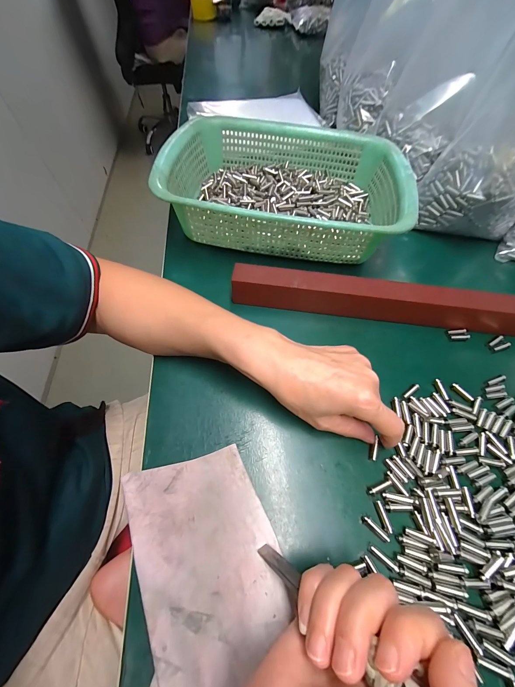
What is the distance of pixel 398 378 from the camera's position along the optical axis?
255 mm

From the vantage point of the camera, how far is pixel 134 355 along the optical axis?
1.007 meters

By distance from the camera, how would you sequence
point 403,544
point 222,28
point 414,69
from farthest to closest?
point 222,28, point 414,69, point 403,544

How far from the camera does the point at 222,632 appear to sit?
0.163 metres

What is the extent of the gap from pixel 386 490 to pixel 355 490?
2.4 centimetres

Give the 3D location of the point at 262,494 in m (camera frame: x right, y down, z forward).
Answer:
(0.004, 0.118, 0.205)

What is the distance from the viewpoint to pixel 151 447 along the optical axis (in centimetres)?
21.9

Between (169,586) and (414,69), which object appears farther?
(414,69)

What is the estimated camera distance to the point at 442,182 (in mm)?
335

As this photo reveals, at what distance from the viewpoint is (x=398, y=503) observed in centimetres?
20.0

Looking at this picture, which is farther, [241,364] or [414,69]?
[414,69]

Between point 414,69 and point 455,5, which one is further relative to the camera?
point 414,69

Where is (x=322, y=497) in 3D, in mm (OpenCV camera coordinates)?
(52, 120, 205)

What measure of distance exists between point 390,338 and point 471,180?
0.227 metres

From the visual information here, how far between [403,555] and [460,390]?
155mm

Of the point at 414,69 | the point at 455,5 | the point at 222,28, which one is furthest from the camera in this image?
the point at 222,28

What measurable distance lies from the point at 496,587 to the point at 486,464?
8.2 centimetres

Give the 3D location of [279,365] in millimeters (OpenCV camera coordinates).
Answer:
(17, 17, 202)

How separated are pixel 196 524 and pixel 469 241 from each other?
48.3 centimetres

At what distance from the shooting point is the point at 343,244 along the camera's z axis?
0.297m

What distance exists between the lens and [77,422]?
1.161 feet

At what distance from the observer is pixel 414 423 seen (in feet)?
0.765

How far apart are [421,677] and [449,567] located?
94 millimetres
